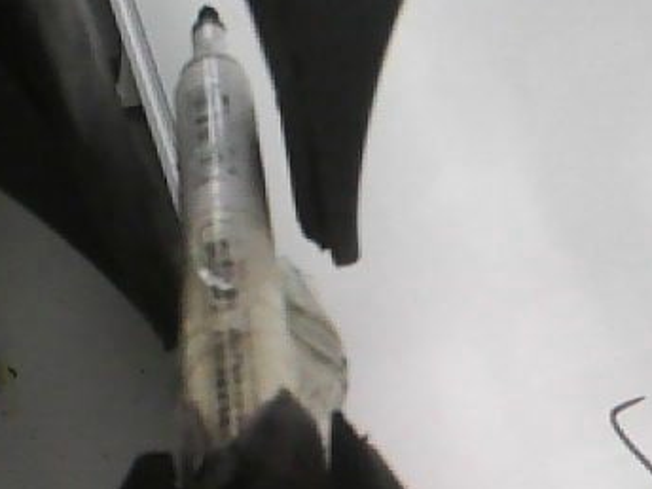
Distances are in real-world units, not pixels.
the spot at pixel (247, 463) → the spot at pixel (201, 158) length: 2.6 inches
the spot at pixel (548, 452) → the spot at pixel (279, 44) length: 10.8 inches
the spot at pixel (495, 110) → the spot at pixel (234, 393) length: 11.1 inches
farthest of the spot at pixel (548, 452) and the spot at pixel (201, 158): the spot at pixel (548, 452)
